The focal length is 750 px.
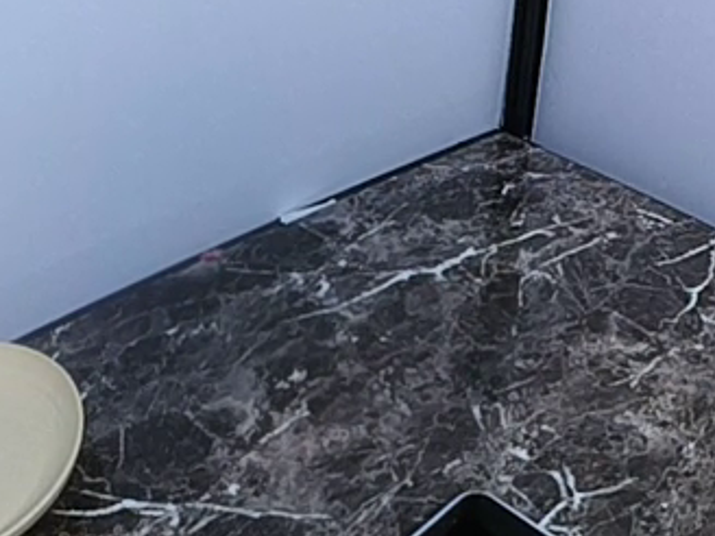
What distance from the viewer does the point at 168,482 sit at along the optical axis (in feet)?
1.450

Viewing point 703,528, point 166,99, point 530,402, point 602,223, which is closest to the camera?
point 703,528

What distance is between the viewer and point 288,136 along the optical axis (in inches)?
27.66

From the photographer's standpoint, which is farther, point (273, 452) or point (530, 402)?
point (530, 402)

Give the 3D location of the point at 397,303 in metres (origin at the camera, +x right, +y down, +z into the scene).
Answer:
(0.032, 0.029, 0.598)

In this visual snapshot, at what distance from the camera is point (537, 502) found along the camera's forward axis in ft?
1.417

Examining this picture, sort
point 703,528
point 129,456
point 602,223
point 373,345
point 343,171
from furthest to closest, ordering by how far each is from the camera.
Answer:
1. point 343,171
2. point 602,223
3. point 373,345
4. point 129,456
5. point 703,528

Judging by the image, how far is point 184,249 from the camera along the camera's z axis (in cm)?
67.0

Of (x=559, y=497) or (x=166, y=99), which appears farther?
(x=166, y=99)

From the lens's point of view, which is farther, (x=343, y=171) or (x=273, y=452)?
(x=343, y=171)

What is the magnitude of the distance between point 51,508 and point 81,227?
0.814ft

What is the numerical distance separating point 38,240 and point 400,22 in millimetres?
414

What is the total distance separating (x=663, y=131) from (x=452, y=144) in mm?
251

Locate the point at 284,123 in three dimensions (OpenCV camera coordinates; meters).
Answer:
(-0.068, -0.136, 0.692)

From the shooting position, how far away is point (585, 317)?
23.09 inches

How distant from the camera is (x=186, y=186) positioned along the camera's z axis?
0.643 meters

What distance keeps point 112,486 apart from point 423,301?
0.933ft

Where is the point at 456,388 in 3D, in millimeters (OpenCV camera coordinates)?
(70, 84, 516)

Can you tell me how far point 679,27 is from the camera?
736mm

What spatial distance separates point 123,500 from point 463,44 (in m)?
0.614

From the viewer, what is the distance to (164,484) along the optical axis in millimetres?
440

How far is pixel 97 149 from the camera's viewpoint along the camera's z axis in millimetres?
568

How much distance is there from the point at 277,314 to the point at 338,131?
0.789 feet
